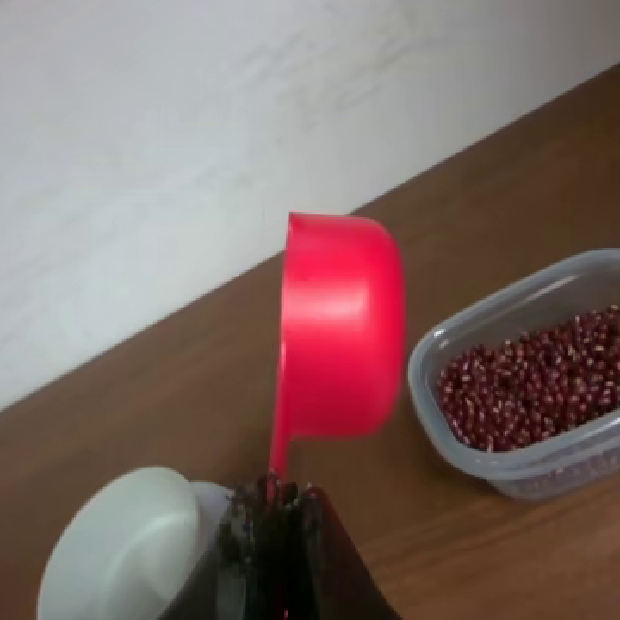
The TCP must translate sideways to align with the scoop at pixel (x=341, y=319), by 0.4 in right.
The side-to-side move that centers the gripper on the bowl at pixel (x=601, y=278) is 7.5 in right.
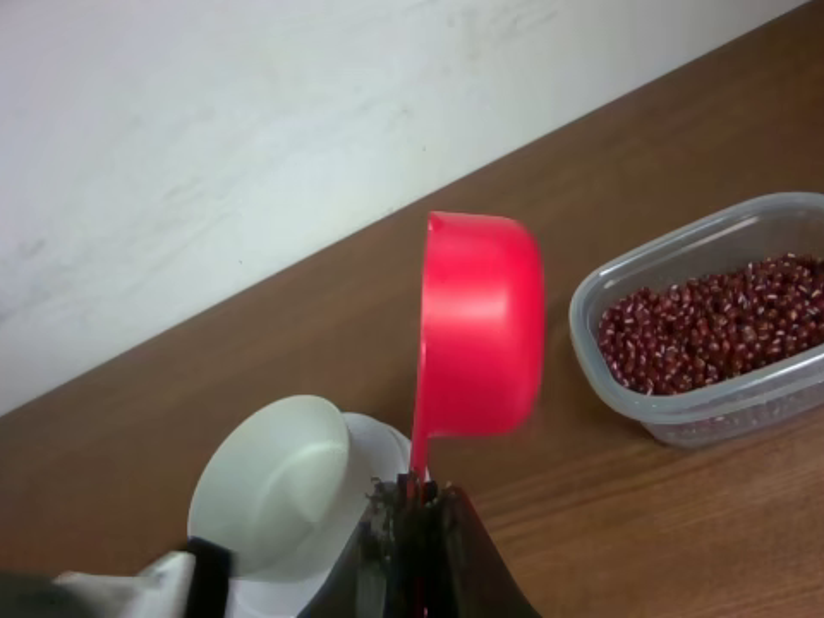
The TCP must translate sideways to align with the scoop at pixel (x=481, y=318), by 0.3 in right.
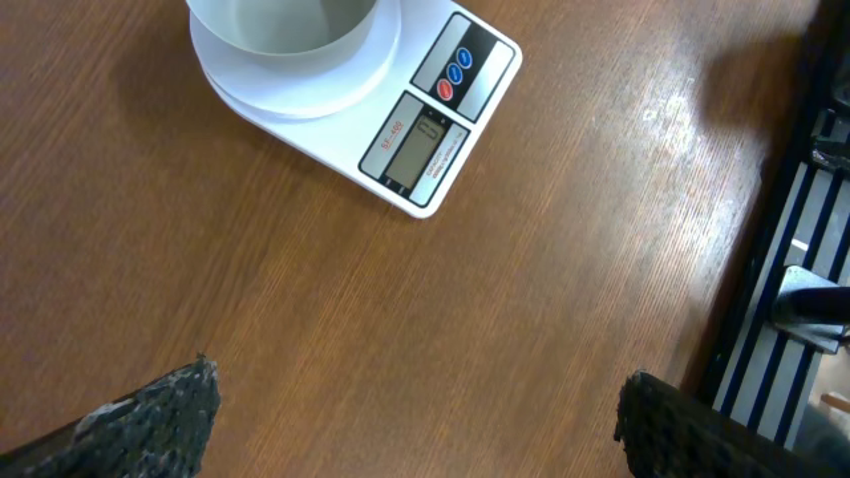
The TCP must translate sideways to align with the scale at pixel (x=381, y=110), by 1.2 in left.
